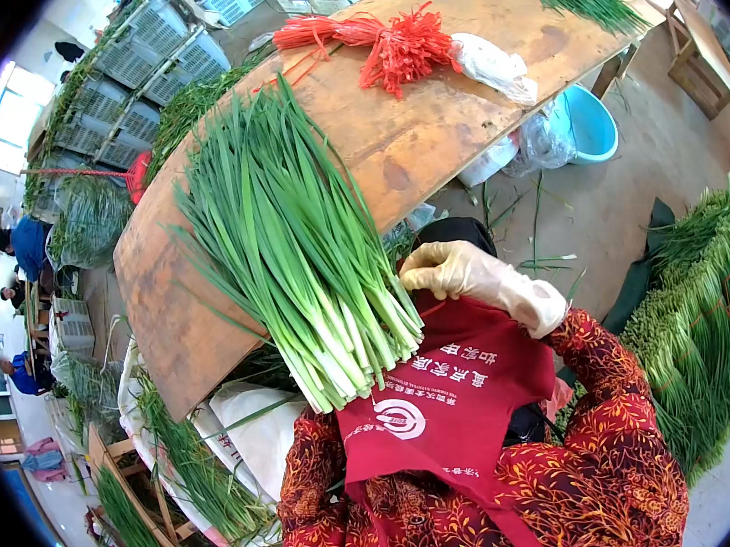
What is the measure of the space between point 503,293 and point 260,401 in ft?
1.382

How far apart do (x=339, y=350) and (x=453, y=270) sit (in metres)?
0.138

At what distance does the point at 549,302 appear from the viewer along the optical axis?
231 millimetres

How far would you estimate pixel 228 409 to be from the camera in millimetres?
424

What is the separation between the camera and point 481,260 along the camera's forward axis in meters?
0.260

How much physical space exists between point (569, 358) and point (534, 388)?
10.2 cm

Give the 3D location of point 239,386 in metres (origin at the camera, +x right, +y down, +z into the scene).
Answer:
(-0.240, 0.213, 0.462)

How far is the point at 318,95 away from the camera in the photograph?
36.8 cm

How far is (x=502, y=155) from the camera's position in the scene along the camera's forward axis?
655mm

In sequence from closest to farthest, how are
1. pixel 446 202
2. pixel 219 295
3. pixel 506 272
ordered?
pixel 506 272 < pixel 219 295 < pixel 446 202

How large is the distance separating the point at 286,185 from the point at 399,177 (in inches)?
5.20

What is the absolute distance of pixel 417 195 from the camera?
1.027 feet

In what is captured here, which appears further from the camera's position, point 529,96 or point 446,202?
point 446,202

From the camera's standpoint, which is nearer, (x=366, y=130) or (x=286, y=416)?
(x=366, y=130)

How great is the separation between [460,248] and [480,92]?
0.772 feet

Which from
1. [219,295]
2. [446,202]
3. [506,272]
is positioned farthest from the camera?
[446,202]

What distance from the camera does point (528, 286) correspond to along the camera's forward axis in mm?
240

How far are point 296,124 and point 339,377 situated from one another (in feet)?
1.094

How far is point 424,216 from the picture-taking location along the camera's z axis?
0.719m

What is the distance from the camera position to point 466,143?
0.303m

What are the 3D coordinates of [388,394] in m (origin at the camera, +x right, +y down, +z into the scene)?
(0.028, 0.148, 0.321)

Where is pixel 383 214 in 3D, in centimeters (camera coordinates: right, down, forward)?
(2.1, -6.9, 32.1)

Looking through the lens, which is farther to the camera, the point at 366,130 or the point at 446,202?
the point at 446,202
